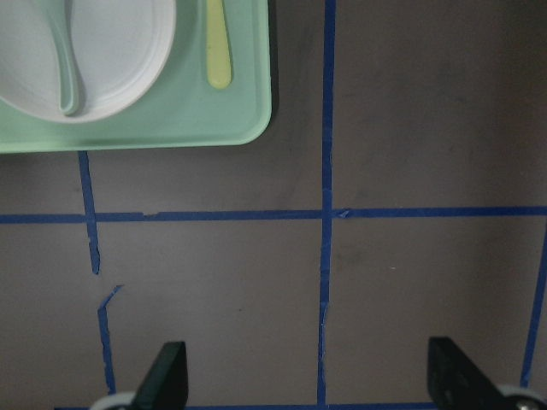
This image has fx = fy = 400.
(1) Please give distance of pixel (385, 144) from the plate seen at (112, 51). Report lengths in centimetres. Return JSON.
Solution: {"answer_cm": 27.5}
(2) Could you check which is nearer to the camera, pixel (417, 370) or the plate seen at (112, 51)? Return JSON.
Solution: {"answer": "plate seen at (112, 51)"}
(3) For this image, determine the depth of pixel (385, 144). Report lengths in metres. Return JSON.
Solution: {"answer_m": 0.395}
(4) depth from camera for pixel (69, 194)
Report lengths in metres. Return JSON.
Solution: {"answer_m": 0.405}
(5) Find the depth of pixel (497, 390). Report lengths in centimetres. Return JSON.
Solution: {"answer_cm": 11.2}
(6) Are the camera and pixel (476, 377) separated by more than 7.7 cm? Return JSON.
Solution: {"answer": true}
